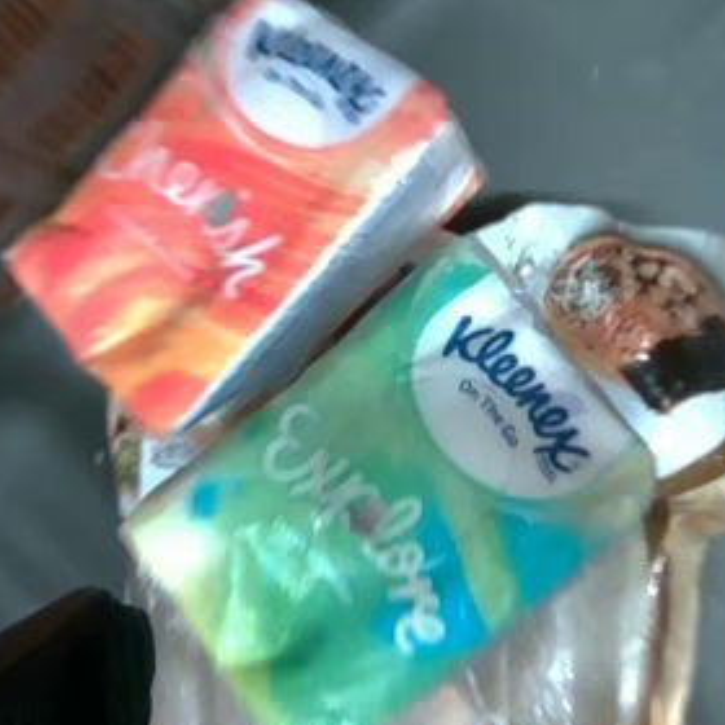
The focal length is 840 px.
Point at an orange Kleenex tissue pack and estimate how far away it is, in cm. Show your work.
Location: (293, 161)
Edges: (88, 367), (390, 60)
Size in pixels = √((390 - 88)² + (367 - 60)²) = 431 px
True size ≈ 7.7 cm
Depth = focal length × true size / size in pixels = 840 × 7.7 / 431 = 15.0 cm
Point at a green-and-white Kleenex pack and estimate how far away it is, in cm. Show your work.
Location: (407, 498)
Edges: (208, 649), (570, 364)
Size in pixels = √((570 - 208)² + (649 - 364)²) = 461 px
True size ≈ 7.3 cm
Depth = focal length × true size / size in pixels = 840 × 7.3 / 461 = 13.3 cm
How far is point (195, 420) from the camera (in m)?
0.147
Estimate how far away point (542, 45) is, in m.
0.191
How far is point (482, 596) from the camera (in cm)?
13.0
